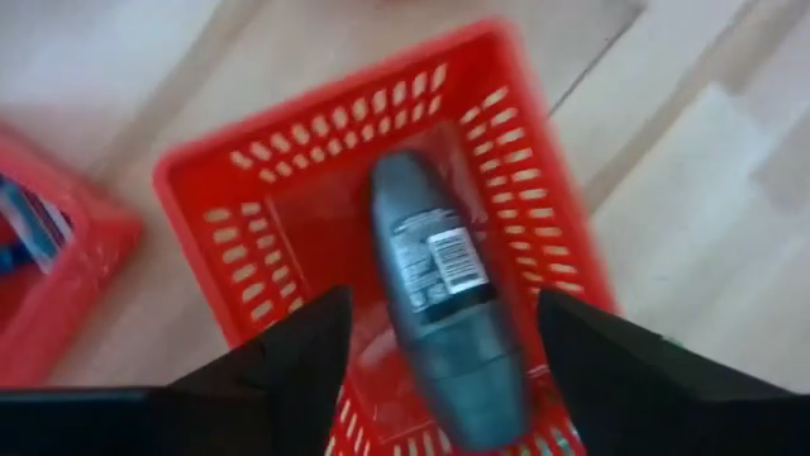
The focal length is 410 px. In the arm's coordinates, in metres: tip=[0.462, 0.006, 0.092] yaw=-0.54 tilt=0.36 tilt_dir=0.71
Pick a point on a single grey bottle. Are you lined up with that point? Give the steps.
Single grey bottle: pixel (436, 291)
Where the gripper would land: (419, 280)
Gap right in the image: about 0.006 m
Gap up in the image: about -0.004 m
Image right, in the arm's axes = (cos(yaw), sin(yaw)) = (cos(-0.54), sin(-0.54)) = (0.858, -0.514)
Image up, in the arm's axes = (-sin(yaw), cos(yaw)) = (0.514, 0.858)
Move = gap right * image right + gap up * image up = 0.006 * (0.858, -0.514) + (-0.004) * (0.514, 0.858) = (0.003, -0.007) m
New position = tip + move = (0.462, 0.006) + (0.003, -0.007) = (0.465, -0.001) m
Distance to move = sqrt(0.003^2 + (-0.007)^2) = 0.008 m
Lined up (within 0.02 m)? 0.008 < 0.02, so yes
